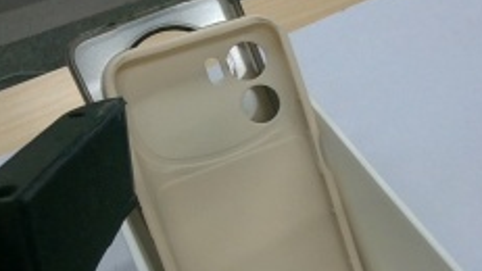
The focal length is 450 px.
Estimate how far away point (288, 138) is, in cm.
21.3
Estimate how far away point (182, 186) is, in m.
0.198
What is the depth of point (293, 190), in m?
0.211
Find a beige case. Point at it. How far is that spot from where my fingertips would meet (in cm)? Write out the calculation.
Where the fingertips would meet: at (321, 117), depth: about 11.4 cm
Beige case: at (236, 186), depth: about 20.4 cm
Forward = object depth - fingertip depth = 20.4 - 11.4 = 9.0 cm
Right of the fingertips: about -3.0 cm
Down from the fingertips: about 3.7 cm
Total distance = sqrt(forward^2 + right^2 + down^2) = sqrt(9.0^2 + (-3.0)^2 + 3.7^2) = 10.2 cm
